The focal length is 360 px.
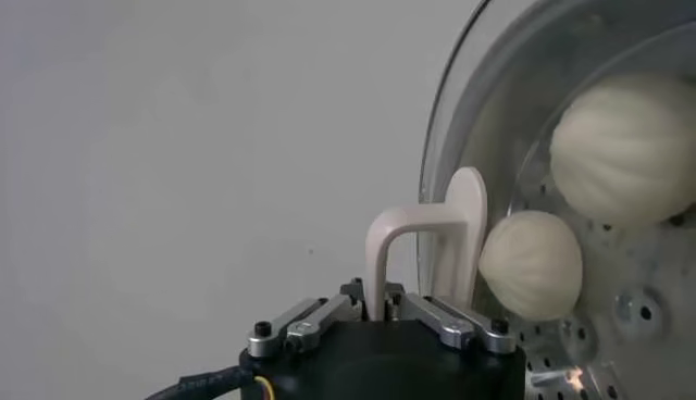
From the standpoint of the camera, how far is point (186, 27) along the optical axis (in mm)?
404

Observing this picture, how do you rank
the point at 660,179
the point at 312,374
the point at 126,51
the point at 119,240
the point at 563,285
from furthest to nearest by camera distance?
the point at 119,240 → the point at 126,51 → the point at 563,285 → the point at 660,179 → the point at 312,374

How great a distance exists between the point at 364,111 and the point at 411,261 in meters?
0.215

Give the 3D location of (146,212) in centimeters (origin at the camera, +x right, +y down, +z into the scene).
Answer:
(-25.6, 1.1, 44.3)

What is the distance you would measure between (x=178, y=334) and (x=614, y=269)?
49.9 cm

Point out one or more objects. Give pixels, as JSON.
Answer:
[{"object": "round glass lid", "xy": [489, 99]}]

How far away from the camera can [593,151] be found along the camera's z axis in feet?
0.570

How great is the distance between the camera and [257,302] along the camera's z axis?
49.2cm

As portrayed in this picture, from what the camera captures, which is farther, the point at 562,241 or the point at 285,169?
the point at 285,169

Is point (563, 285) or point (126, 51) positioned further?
point (126, 51)

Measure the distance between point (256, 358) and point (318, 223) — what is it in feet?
1.093

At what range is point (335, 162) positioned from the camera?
1.514ft

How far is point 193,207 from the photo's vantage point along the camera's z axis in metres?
0.450

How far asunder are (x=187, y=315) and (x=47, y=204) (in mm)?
217

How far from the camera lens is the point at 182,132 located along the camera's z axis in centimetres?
42.9

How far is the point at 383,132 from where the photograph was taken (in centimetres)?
45.9

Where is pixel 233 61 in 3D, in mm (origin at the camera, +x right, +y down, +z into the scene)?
(-140, -167, 419)

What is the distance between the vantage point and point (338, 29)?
427 millimetres
